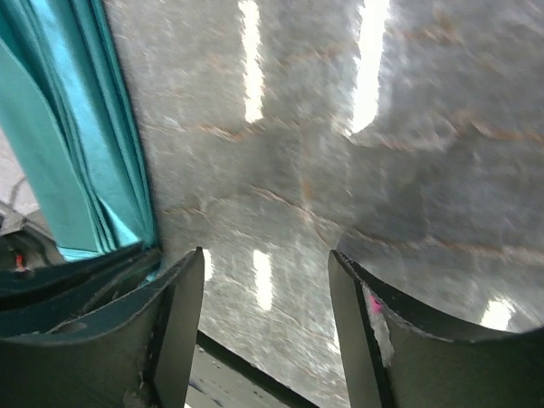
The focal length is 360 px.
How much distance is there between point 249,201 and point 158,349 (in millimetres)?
95

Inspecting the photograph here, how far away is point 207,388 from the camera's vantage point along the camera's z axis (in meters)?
0.310

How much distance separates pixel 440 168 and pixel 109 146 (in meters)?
0.175

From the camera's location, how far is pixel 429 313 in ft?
0.270

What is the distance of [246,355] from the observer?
244 millimetres

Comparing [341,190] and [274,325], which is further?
[274,325]

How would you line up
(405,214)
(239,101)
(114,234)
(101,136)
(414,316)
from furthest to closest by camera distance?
(114,234) > (101,136) > (239,101) > (405,214) > (414,316)

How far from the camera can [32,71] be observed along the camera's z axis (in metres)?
0.209

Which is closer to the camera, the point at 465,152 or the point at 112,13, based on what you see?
the point at 465,152

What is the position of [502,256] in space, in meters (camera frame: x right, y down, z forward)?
(0.074, 0.017, 0.113)

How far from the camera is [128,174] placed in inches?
8.39

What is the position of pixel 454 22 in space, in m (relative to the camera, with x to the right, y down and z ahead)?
(0.048, -0.048, 0.093)

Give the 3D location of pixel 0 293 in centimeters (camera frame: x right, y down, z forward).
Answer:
(-12.3, 4.1, 15.8)

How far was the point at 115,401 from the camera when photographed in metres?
0.064

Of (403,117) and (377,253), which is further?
(377,253)

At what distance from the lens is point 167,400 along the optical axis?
3.71 inches

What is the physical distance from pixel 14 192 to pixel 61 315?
1.011ft

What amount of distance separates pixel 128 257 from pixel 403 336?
19.5 cm

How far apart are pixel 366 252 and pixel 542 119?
74 millimetres

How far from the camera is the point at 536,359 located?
38 mm

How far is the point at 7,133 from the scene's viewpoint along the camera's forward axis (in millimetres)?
258

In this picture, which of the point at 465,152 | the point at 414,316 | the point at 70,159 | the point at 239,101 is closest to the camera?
the point at 414,316
